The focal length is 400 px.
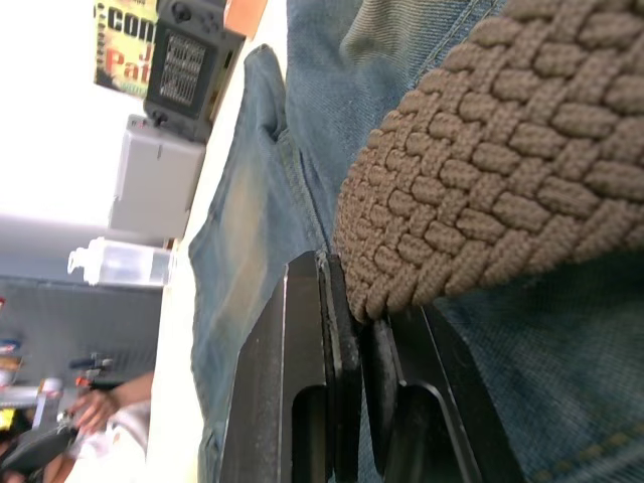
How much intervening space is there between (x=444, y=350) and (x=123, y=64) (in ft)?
2.094

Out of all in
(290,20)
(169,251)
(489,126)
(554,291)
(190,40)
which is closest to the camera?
(489,126)

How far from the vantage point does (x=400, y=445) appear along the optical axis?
0.061 m

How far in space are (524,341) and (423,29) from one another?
0.350 feet

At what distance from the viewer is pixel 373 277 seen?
0.066m

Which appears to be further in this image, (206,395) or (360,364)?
(206,395)

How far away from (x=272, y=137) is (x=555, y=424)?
247 mm

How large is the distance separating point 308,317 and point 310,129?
0.164 m

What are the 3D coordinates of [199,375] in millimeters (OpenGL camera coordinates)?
(-125, -146, -408)

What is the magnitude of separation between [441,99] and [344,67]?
0.449ft

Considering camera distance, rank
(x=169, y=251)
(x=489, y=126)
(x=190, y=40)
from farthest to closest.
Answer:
(x=169, y=251)
(x=190, y=40)
(x=489, y=126)

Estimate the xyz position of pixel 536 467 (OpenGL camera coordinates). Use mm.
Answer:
(47, -50, -83)

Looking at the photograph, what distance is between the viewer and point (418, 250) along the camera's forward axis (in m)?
0.061

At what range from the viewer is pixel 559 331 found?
8.3 centimetres

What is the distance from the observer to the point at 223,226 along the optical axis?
430mm

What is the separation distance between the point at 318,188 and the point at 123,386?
959 millimetres

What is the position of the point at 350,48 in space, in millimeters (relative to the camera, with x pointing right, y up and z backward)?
(14, 85, -178)

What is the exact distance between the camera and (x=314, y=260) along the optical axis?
8.0 cm

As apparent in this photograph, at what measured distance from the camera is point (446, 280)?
58 millimetres

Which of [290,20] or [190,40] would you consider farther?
[190,40]

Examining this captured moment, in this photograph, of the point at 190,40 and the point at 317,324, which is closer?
the point at 317,324

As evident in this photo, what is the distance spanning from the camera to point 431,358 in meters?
0.061

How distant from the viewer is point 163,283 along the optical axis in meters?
0.799
